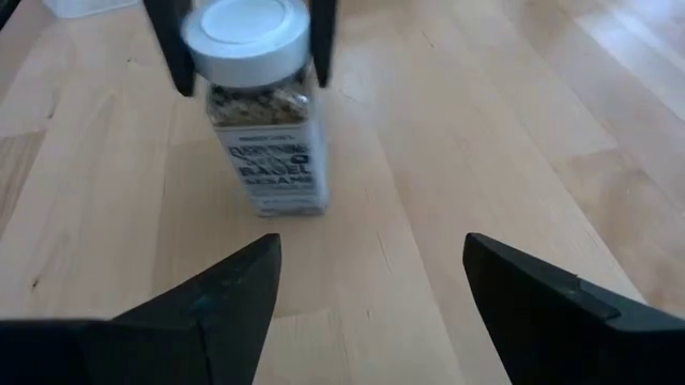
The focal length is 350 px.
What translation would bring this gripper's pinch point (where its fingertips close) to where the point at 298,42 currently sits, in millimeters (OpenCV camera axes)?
(-26, -70, 8)

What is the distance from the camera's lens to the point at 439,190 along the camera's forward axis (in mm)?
206

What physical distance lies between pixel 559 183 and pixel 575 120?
57 mm

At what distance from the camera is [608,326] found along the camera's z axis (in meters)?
0.058

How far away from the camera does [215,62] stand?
0.115 metres

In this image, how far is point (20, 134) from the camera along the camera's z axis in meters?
0.261

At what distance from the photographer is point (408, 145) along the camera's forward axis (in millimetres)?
227

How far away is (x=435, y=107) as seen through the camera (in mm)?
245

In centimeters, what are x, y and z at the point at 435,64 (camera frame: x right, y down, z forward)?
(7.2, -10.1, 27.1)

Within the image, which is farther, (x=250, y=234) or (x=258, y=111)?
(x=250, y=234)

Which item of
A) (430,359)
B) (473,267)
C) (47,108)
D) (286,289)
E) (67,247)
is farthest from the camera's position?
(47,108)

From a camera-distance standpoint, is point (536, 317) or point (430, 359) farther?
point (430, 359)

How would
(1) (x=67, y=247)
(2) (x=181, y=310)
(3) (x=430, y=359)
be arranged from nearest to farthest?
(2) (x=181, y=310) → (3) (x=430, y=359) → (1) (x=67, y=247)

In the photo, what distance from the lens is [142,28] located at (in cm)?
33.4

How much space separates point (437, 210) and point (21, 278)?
23.7 cm

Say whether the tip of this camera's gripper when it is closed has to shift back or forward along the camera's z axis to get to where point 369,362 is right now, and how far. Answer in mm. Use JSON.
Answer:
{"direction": "forward", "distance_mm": 48}

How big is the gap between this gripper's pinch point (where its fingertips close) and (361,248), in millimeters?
81

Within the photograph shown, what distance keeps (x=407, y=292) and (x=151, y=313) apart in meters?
0.135

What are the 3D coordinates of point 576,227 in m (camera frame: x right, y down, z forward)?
(0.126, 0.018, 0.187)

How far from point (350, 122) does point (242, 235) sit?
0.348ft

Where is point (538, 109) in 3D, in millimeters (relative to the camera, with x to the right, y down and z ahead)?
(134, -58, 237)

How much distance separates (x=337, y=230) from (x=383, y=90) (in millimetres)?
121

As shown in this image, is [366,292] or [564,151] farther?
[564,151]

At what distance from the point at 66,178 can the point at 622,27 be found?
0.435 metres

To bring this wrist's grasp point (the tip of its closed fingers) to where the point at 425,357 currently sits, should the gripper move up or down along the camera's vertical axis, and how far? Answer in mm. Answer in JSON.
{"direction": "down", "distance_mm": 56}

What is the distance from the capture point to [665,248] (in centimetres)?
17.7

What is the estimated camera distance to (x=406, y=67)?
0.891 feet
